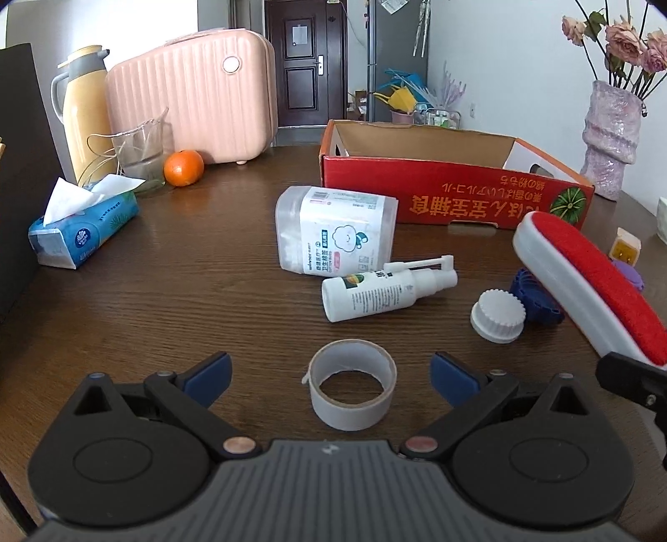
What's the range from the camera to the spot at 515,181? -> 270 mm
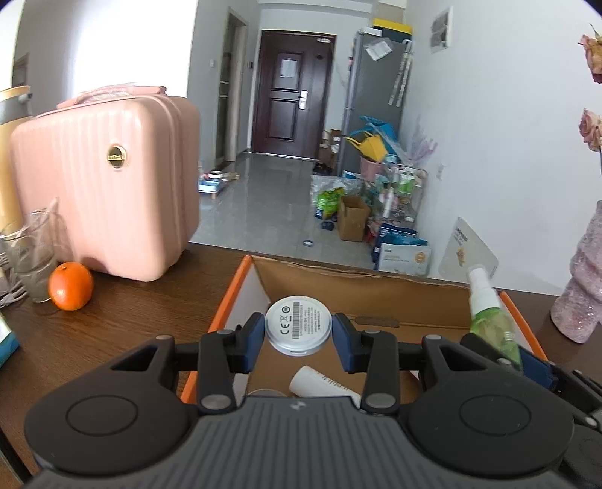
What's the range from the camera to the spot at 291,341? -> 130 mm
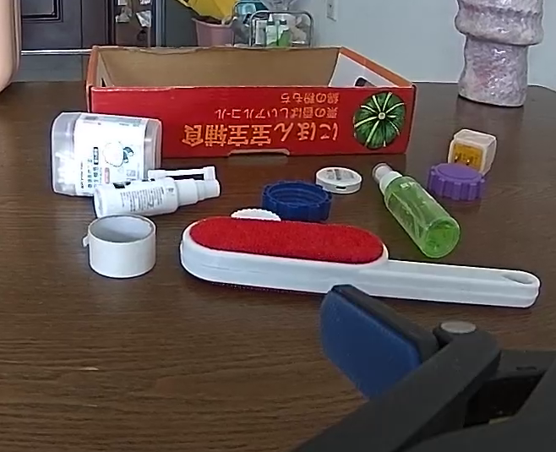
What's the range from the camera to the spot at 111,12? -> 4708 mm
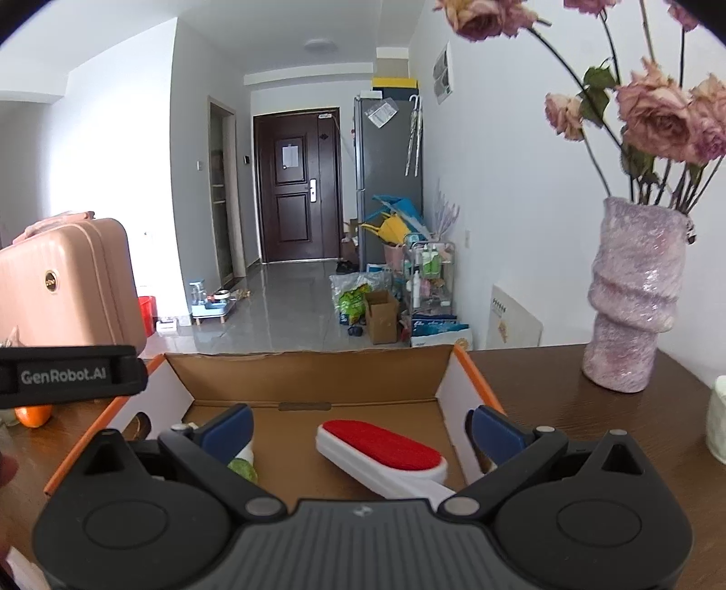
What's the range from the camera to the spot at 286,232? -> 4461 mm
